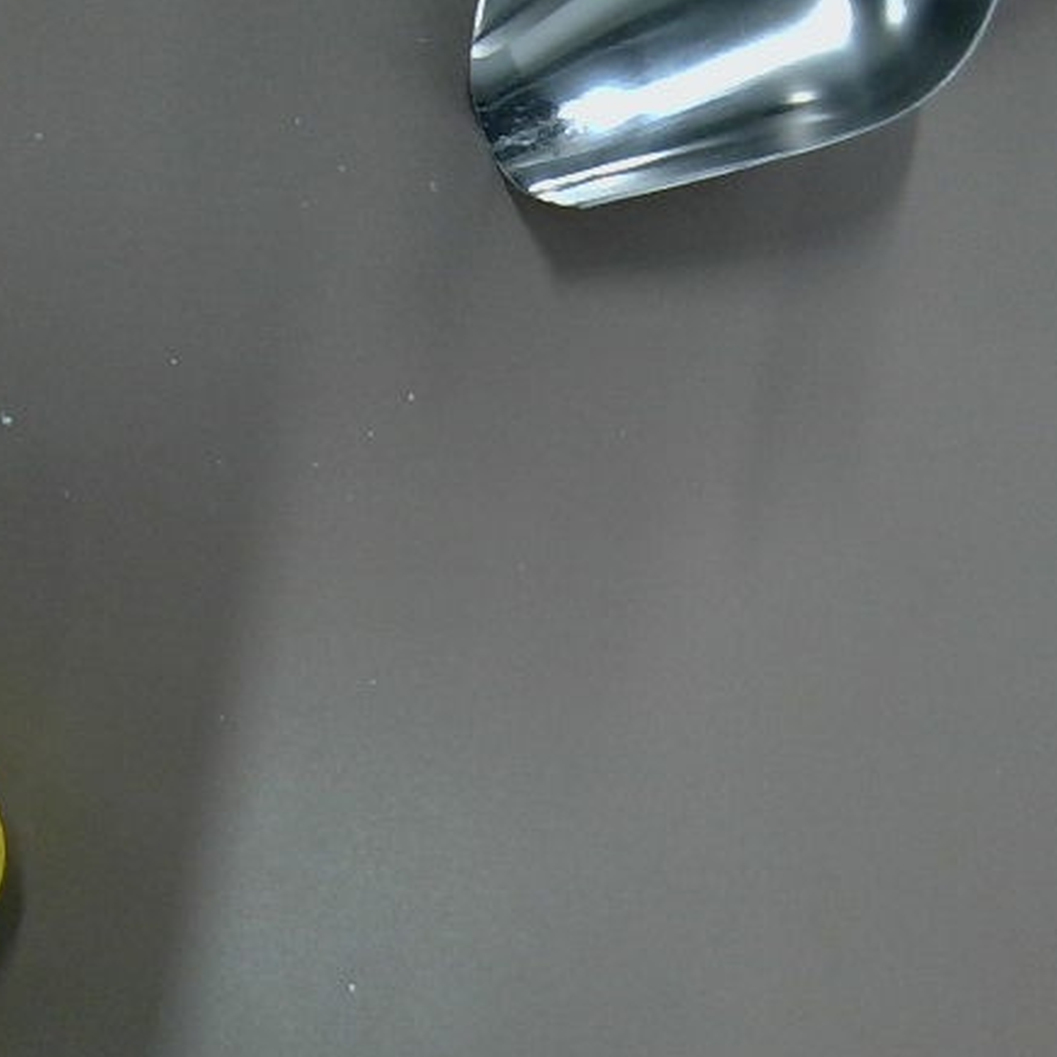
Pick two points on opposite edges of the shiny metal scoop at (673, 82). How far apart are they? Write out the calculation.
Actual size ≈ 13.0 cm
Edges: (471, 82), (944, 82)
Apparent size = 944 - 471 = 473 px
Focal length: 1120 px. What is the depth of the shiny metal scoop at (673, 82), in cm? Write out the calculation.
Distance = focal length * actual size / apparent size = 1120 * 13.0 / 473 = 30.8 cm
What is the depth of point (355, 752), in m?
0.338
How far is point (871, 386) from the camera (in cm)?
34.2
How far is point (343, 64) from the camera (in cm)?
32.9
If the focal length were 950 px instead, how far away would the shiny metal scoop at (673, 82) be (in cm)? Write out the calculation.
Distance = focal length * actual size / apparent size = 950 * 13.0 / 473 = 26.1 cm
